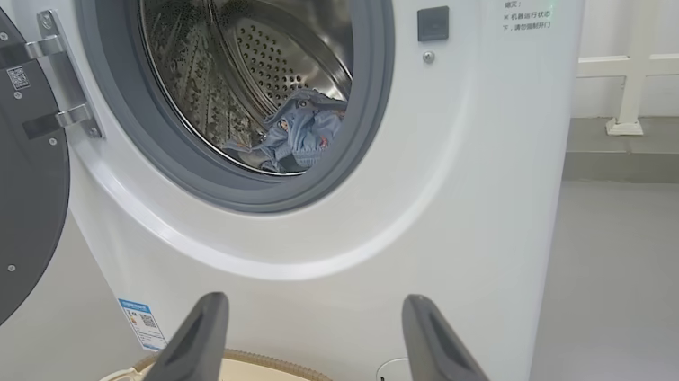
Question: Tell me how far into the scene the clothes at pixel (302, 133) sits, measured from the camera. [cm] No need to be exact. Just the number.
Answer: 50

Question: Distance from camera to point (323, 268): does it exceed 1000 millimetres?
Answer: No.

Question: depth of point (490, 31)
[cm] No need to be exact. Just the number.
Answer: 33

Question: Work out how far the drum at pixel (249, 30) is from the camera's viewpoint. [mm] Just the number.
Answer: 805

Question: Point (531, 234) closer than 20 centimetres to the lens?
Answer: No.

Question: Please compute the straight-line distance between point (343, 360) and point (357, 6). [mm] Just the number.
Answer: 380

